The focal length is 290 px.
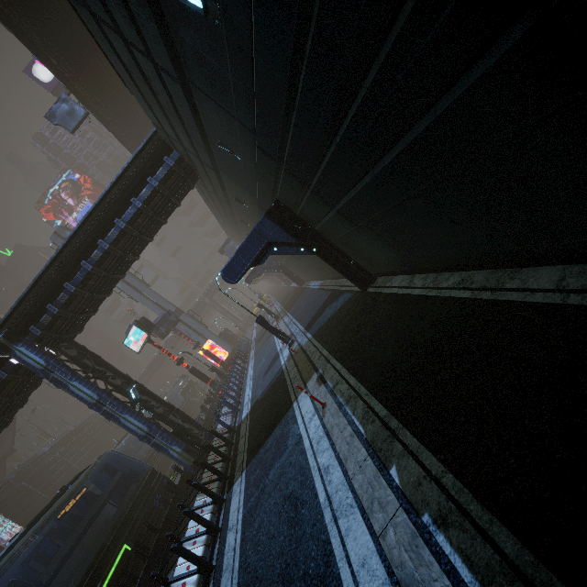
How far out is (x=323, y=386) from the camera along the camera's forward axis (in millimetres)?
9195

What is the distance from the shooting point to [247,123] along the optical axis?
7691 mm

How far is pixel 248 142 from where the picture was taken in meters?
8.77

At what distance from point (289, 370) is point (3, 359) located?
46.4ft

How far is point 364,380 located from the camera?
7.36 meters

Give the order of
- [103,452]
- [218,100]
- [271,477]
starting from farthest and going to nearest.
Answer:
[103,452], [271,477], [218,100]

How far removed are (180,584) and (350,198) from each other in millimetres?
10539

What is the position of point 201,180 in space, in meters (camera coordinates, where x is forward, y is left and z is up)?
(18.08, 5.68, 6.98)

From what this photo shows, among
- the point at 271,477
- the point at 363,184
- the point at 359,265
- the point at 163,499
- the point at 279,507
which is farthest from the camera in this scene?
the point at 163,499

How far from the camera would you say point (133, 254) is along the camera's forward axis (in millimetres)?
16438

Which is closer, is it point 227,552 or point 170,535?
point 227,552

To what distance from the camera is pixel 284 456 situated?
8.42m

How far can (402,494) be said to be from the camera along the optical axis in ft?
14.3

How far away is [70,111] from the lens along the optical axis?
25.6m

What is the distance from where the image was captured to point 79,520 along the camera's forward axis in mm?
13758

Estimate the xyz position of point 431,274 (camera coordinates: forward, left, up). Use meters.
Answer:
(7.92, -3.72, 0.51)

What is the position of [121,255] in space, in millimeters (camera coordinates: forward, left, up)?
(15406, 9027, 1998)

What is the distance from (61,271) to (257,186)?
1083 centimetres

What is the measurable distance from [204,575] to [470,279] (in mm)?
9800

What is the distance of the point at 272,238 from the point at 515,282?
303 inches

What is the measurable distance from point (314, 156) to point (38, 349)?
16559 mm

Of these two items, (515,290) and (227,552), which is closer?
(515,290)

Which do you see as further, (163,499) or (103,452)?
(103,452)
